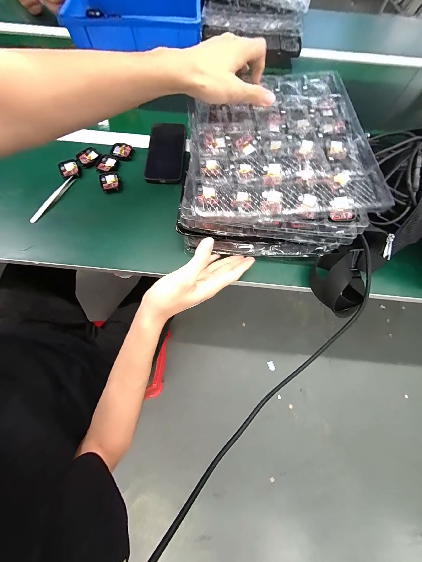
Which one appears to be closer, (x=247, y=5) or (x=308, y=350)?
(x=247, y=5)

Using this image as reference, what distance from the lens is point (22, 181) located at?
37.9 cm

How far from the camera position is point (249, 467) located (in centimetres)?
85.5

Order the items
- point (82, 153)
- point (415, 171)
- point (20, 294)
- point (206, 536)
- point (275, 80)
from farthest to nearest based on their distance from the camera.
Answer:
point (206, 536) → point (20, 294) → point (82, 153) → point (275, 80) → point (415, 171)

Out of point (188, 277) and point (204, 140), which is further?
point (204, 140)

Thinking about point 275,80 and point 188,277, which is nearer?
point 188,277

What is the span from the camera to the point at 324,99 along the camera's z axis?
32.7 centimetres

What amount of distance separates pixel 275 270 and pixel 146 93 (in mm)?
322

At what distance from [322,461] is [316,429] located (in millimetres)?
308

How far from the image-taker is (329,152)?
0.299 metres

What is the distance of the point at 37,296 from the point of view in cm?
49.9

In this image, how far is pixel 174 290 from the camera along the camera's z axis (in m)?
0.230

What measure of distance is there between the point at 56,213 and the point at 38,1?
78.4 cm

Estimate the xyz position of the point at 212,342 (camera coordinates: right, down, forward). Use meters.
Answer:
(0.006, 0.340, 1.018)

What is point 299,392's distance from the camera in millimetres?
928

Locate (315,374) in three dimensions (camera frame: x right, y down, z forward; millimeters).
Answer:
(541, 485, 961)

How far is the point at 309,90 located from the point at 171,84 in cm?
25.1

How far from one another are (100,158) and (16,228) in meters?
0.216

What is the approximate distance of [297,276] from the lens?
33.5cm

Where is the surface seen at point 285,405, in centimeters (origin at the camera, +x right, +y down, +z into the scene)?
(36.2, 60.3, 90.2)

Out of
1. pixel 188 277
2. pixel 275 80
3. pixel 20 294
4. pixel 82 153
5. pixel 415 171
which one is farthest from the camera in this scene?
pixel 20 294

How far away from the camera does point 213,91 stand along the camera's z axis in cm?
27.3

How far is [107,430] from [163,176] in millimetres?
463
